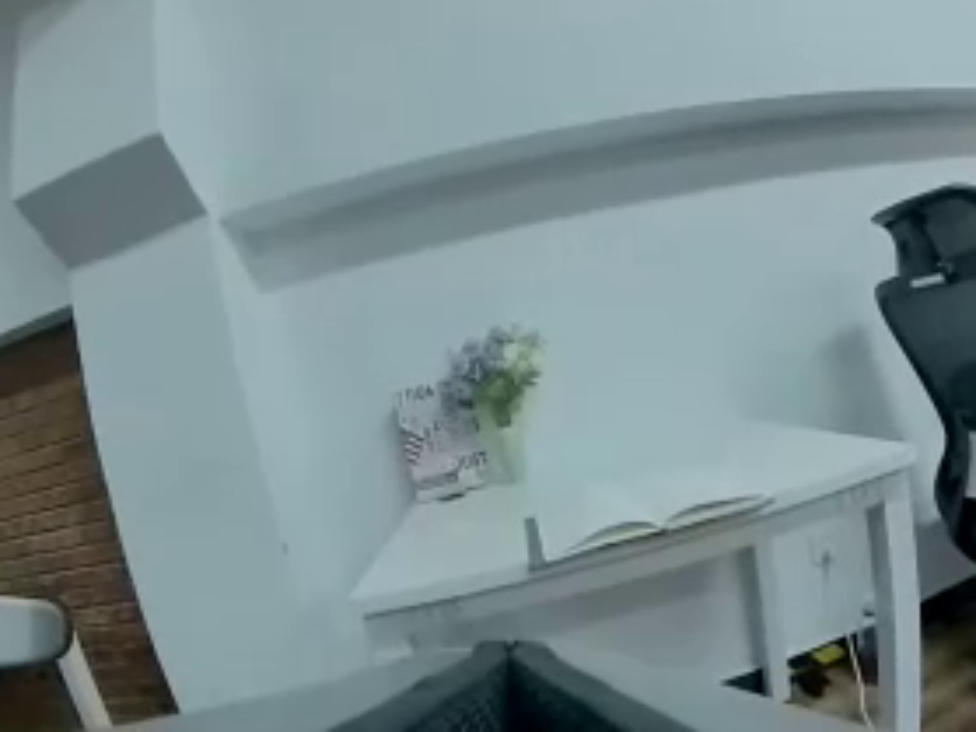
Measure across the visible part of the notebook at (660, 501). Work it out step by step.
Real size: about 28.7 cm
Edges: (540, 529), (738, 484)
Size in the image = sqrt((738 - 540)^2 + (529 - 484)^2) = 203 px
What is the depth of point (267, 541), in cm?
102.9
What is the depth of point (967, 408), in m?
0.992
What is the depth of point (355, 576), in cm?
120.6
